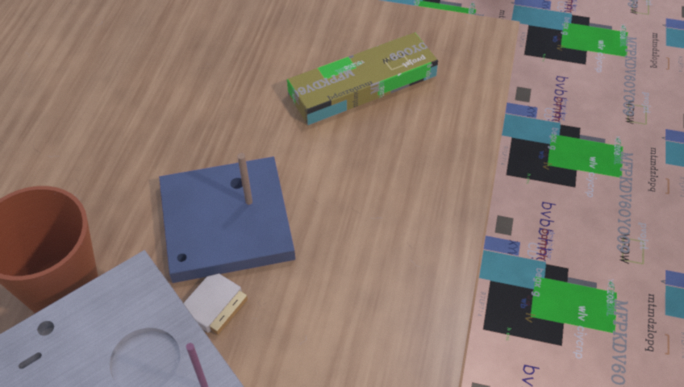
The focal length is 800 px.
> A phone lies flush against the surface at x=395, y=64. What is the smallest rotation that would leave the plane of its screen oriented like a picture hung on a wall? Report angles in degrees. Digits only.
90
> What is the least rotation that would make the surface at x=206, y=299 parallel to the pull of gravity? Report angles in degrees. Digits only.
90
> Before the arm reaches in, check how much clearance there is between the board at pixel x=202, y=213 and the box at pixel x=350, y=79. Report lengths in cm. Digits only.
5.0
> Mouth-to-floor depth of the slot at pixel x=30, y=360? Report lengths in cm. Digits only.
0.7
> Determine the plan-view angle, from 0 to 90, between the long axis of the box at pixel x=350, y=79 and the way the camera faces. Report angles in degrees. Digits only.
64
